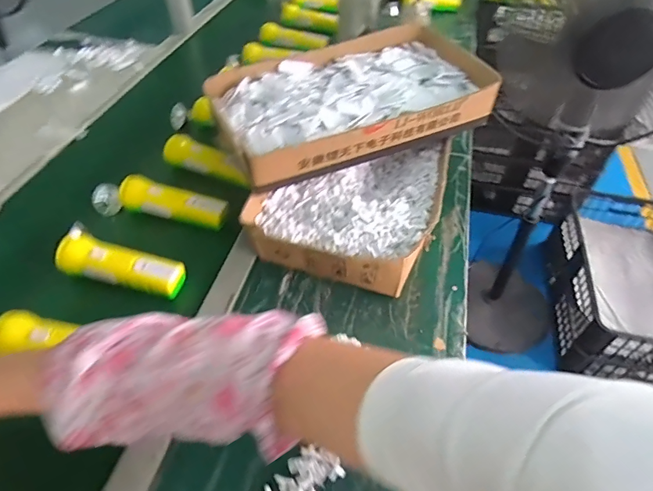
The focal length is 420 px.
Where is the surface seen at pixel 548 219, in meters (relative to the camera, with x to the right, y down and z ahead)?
(0.884, -0.103, 1.668)

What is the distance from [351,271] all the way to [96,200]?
1.404 feet

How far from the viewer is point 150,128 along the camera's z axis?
3.202ft

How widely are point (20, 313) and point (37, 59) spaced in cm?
75.4

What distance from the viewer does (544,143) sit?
3.143 feet

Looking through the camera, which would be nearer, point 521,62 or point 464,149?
point 464,149

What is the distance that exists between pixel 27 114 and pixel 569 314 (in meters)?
1.499

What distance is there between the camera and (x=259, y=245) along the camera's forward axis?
56.6 centimetres

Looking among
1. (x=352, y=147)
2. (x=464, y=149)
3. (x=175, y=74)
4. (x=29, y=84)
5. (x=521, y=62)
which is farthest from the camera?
(x=521, y=62)

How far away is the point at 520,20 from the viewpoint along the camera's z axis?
4.034 feet

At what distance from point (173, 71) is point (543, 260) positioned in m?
1.397

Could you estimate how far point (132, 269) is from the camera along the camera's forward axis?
550 millimetres

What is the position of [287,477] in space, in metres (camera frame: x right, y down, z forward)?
(-0.039, 0.229, 0.414)

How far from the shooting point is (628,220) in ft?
4.923

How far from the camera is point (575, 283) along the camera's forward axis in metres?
1.305

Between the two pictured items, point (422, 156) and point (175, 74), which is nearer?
point (422, 156)

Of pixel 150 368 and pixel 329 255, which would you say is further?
pixel 329 255

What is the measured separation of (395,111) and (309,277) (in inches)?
11.16

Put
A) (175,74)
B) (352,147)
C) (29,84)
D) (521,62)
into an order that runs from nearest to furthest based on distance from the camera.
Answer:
1. (352,147)
2. (29,84)
3. (175,74)
4. (521,62)

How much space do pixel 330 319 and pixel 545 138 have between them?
2.355 feet

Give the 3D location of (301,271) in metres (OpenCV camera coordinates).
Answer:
(-0.035, 0.036, 0.586)

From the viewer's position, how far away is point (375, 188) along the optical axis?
695 millimetres

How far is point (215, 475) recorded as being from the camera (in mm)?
409
